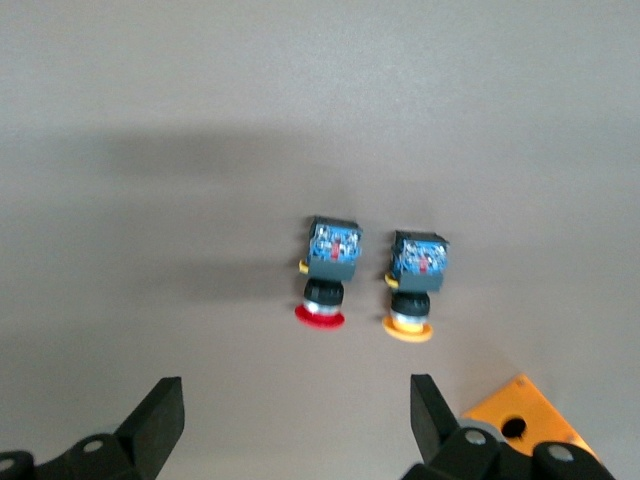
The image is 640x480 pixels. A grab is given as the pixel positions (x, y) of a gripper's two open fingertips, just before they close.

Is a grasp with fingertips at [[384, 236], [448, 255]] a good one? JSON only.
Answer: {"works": true}

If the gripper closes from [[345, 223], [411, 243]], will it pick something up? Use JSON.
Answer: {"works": false, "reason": "finger_hits_object"}

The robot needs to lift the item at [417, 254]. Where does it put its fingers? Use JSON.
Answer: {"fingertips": [[377, 252], [449, 262]]}

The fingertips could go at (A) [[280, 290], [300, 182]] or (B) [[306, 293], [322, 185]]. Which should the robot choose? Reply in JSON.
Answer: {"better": "B", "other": "slips"}

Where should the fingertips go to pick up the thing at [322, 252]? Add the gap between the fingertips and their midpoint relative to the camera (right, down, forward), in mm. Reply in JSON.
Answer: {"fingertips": [[292, 236], [368, 251]], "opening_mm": 57, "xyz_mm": [6, 2, 281]}

